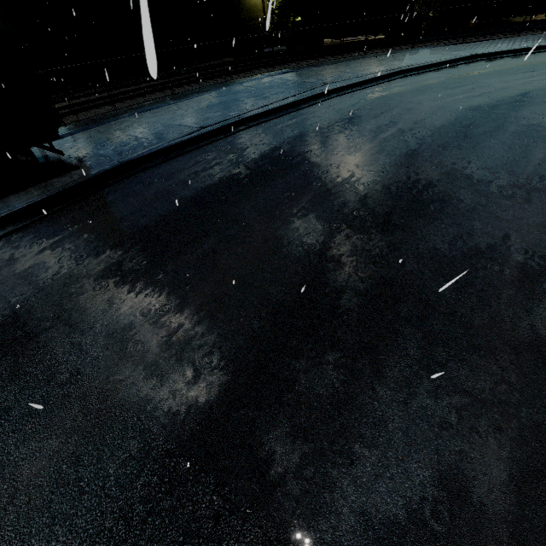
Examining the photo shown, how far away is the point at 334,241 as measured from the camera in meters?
4.84

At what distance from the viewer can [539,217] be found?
475 cm

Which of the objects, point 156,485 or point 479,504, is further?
point 156,485

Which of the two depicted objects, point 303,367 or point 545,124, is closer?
point 303,367

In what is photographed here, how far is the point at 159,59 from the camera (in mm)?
27641

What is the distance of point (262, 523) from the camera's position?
222 cm

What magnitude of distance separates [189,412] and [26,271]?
4.52 metres

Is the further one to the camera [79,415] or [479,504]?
[79,415]

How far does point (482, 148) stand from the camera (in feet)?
23.2

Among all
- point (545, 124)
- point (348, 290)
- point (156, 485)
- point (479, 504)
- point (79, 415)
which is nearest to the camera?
point (479, 504)

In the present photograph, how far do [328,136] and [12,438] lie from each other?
975 centimetres

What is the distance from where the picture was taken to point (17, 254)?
18.1 feet

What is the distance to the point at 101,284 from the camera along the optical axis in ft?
15.0

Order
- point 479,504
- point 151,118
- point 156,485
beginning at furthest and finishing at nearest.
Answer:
point 151,118 → point 156,485 → point 479,504

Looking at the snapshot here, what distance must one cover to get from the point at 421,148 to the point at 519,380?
6629mm

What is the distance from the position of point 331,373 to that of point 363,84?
608 inches

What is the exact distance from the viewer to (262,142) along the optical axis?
9.01 m

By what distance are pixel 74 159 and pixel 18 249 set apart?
4.67m

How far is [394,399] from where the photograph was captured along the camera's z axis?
282 centimetres

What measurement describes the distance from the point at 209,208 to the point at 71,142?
325 inches

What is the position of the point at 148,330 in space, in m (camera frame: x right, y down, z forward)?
(-1.72, 0.80, 3.78)

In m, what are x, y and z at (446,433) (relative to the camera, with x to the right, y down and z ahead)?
(1.62, 1.50, 2.55)

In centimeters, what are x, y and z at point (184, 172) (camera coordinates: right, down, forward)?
(-252, -286, 780)
